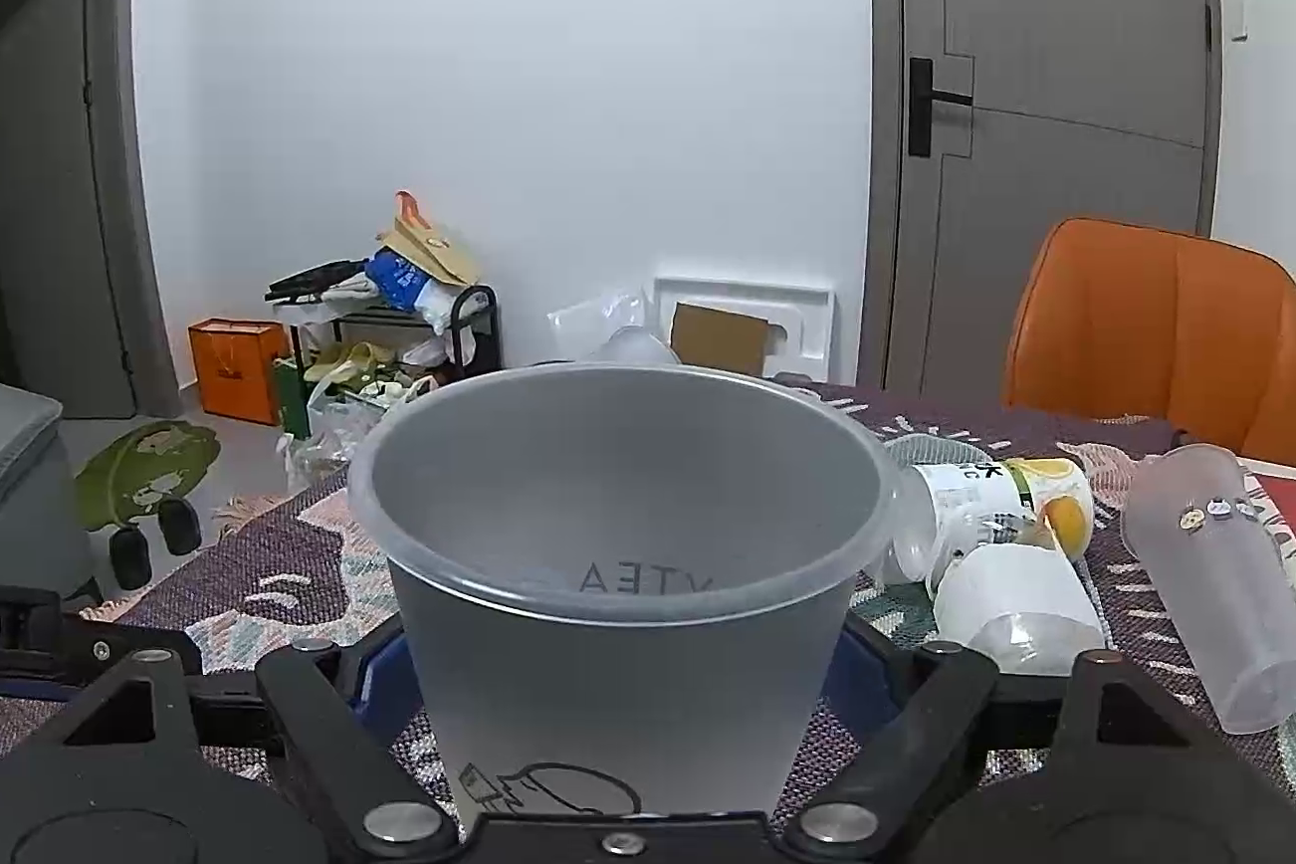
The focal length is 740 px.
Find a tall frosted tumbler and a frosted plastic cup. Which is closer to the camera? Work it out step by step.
Tall frosted tumbler: pixel (1219, 585), depth ≈ 26.4 cm
Frosted plastic cup: pixel (617, 560), depth ≈ 14.1 cm
Comparison: 14.1 < 26.4
Closer to the camera: frosted plastic cup
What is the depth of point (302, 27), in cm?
188.9
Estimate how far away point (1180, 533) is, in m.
0.300
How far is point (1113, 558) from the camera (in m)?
0.371
